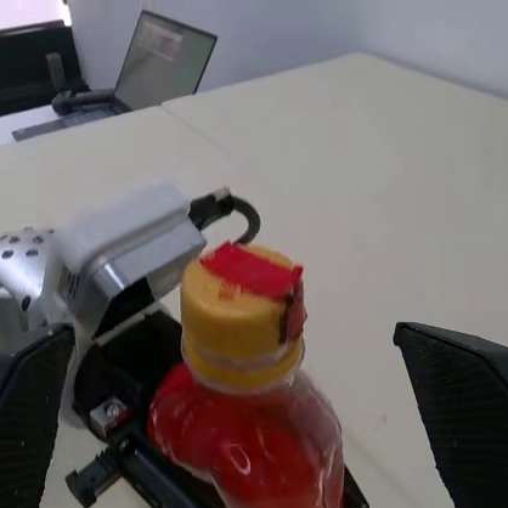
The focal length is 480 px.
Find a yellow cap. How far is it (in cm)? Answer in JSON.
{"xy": [233, 345], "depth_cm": 10.4}
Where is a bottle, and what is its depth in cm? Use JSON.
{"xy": [236, 416], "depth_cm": 12.3}
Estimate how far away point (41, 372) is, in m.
0.086
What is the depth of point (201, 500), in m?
0.145
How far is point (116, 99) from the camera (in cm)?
109.5
